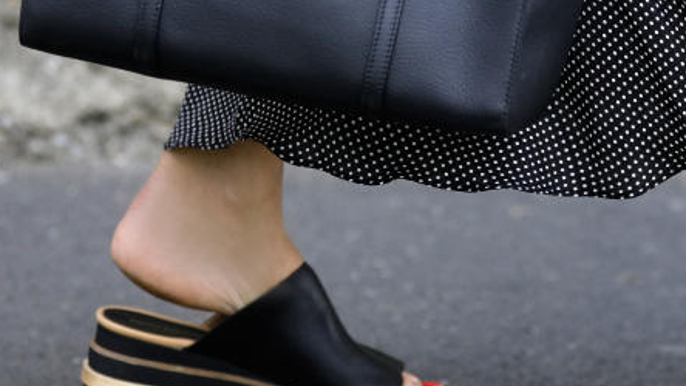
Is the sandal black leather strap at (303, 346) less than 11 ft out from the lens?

Yes.

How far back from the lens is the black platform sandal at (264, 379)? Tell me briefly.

5.3 ft.

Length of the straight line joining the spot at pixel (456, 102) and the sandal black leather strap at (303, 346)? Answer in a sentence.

It's about 1.0 ft.

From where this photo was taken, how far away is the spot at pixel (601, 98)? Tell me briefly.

Roughly 5.0 ft from the viewpoint.

